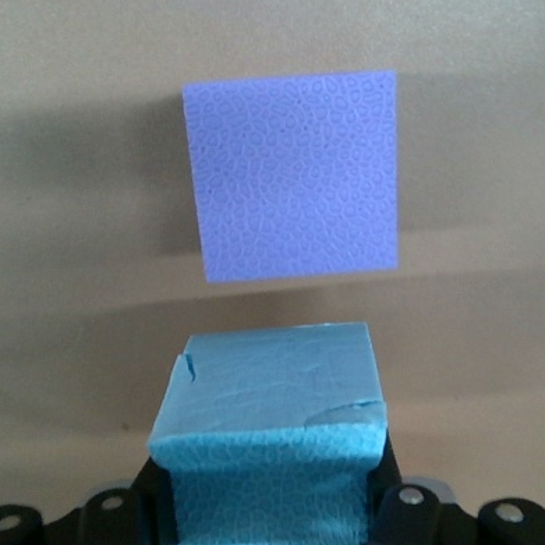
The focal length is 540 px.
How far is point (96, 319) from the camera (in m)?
0.23
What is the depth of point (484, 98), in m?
0.21
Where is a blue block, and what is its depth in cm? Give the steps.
Location: (268, 438)
Edge pixels: (151, 455), (381, 455)
Apparent span = 381 - 151 = 230 px
Actual span ≈ 5.6 cm
Distance from the camera = focal length · actual span / apparent span = 540 · 5.6 / 230 = 13.1 cm
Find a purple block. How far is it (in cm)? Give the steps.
Location: (292, 155)
Edge pixels: (194, 183), (394, 168)
Apparent span = √((394 - 194)² + (183 - 168)²) = 201 px
Actual span ≈ 5.8 cm
Distance from the camera = focal length · actual span / apparent span = 540 · 5.8 / 201 = 15.6 cm
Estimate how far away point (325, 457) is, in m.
0.13
